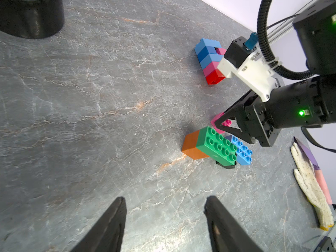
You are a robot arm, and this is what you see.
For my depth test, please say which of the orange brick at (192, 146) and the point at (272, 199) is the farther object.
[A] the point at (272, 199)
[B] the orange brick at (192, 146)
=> A
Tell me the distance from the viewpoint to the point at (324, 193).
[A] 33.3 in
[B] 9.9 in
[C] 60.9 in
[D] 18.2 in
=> D
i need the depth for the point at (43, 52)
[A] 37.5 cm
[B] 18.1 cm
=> B
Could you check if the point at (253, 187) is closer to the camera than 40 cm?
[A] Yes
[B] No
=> A
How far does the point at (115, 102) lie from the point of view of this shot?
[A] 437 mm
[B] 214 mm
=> B
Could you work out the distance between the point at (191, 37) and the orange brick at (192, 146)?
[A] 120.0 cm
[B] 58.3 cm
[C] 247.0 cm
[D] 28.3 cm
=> D
